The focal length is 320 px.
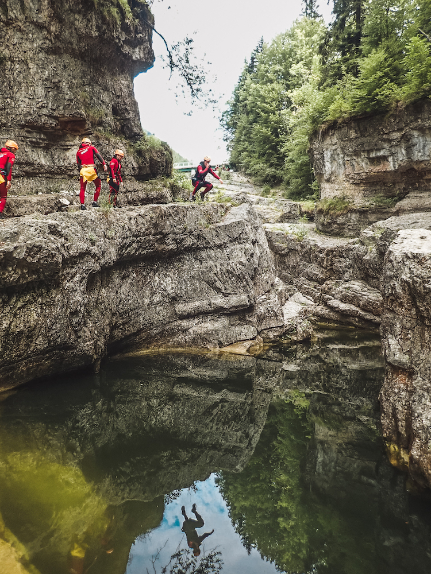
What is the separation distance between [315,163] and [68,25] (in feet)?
43.2

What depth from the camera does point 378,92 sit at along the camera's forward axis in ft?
48.5

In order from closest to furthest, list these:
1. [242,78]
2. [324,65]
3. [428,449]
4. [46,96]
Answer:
[428,449], [46,96], [324,65], [242,78]

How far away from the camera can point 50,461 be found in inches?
216

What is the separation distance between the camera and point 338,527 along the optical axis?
14.8 ft

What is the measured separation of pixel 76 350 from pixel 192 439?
3956 millimetres

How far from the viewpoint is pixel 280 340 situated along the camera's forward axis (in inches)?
480

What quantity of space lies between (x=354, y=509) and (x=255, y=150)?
29.6 metres

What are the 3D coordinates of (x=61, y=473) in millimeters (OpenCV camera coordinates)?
(-2486, 3016, 5203)

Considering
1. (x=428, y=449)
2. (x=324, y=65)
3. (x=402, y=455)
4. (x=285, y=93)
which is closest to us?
(x=428, y=449)

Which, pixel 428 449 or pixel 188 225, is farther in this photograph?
pixel 188 225

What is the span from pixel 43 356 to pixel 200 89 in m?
15.9

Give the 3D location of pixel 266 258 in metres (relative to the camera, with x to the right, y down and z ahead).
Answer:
(2.16, -1.21, 13.66)

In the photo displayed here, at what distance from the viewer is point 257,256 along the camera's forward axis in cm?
1298

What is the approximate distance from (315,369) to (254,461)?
4803mm

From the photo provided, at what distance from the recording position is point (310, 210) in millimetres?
20141

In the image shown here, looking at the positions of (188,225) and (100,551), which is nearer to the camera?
(100,551)

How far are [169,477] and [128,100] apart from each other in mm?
15325

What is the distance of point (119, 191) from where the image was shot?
12844 millimetres

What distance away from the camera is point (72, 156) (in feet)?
39.2

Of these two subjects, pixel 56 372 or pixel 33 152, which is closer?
pixel 56 372

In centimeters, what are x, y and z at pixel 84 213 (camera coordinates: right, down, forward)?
(-353, -198, 869)

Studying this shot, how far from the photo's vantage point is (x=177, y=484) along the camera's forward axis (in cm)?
544
